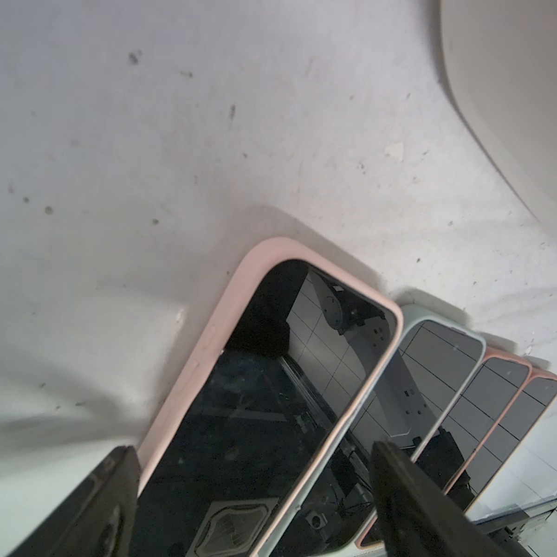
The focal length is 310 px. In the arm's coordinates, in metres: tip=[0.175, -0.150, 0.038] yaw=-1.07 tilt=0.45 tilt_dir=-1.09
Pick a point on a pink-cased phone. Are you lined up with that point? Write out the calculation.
Pink-cased phone: pixel (267, 409)
Going straight down, the gripper lands at: (222, 413)
Gap right in the picture ≈ 0.018 m
Gap up in the picture ≈ -0.005 m
Picture right, in the arm's axes = (cos(yaw), sin(yaw)) = (cos(-1.07), sin(-1.07)) = (0.480, -0.877)
Picture up, in the arm's axes = (-sin(yaw), cos(yaw)) = (0.877, 0.480)
Move = gap right × picture right + gap up × picture up = 0.018 × (0.480, -0.877) + (-0.005) × (0.877, 0.480) = (0.004, -0.018) m
Target = tip + move = (0.175, -0.150) + (0.004, -0.018) = (0.179, -0.168) m
Distance to move = √(0.004² + (-0.018)²) = 0.018 m
Lined up (within 0.02 m)? 0.018 < 0.02, so yes
